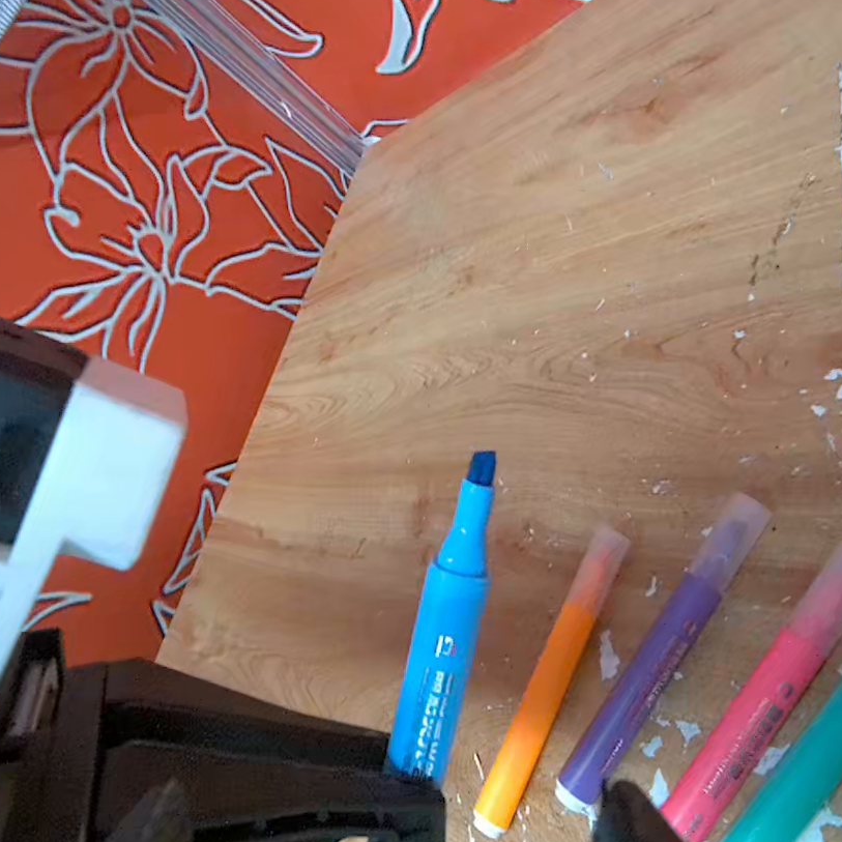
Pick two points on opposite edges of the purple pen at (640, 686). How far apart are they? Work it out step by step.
Real span ≈ 13.3 cm
Opposite edges: (566, 807), (754, 501)
Apparent span = √((754 − 566)² + (807 − 501)²) = 359 px
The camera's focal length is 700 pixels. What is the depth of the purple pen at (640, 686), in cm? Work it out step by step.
Distance = focal length × real span / apparent span = 700 × 13.3 / 359 = 25.9 cm
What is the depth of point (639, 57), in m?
0.480
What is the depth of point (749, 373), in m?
0.307
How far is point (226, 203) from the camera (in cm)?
78.2
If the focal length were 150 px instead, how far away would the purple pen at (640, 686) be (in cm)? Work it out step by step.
Distance = focal length × real span / apparent span = 150 × 13.3 / 359 = 5.6 cm
